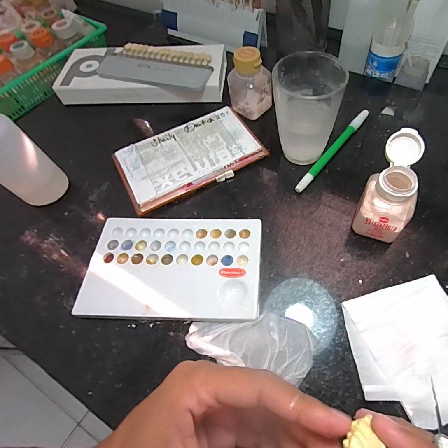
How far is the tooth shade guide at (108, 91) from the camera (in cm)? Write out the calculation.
Edges: (56, 77), (225, 74)
Physical size parallel to the image plane: about 22.5 cm
Apparent size = sqrt((225 - 56)^2 + (77 - 74)^2) = 169 px
Focal length: about 290 px
Depth = focal length * physical size / apparent size = 290 * 22.5 / 169 = 38.6 cm
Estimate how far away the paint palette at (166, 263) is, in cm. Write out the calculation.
Edges: (86, 270), (259, 273)
Physical size parallel to the image plane: about 15.7 cm
Apparent size = sqrt((259 - 86)^2 + (273 - 270)^2) = 173 px
Depth = focal length * physical size / apparent size = 290 * 15.7 / 173 = 26.3 cm
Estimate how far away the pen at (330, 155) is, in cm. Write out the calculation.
Edges: (368, 110), (295, 191)
Physical size parallel to the image plane: about 12.4 cm
Apparent size = sqrt((368 - 295)^2 + (191 - 110)^2) = 109 px
Depth = focal length * physical size / apparent size = 290 * 12.4 / 109 = 33.0 cm
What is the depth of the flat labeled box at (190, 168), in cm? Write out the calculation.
Edges: (123, 185), (250, 130)
Physical size parallel to the image plane: about 15.6 cm
Apparent size = sqrt((250 - 123)^2 + (185 - 130)^2) = 138 px
Depth = focal length * physical size / apparent size = 290 * 15.6 / 138 = 32.8 cm
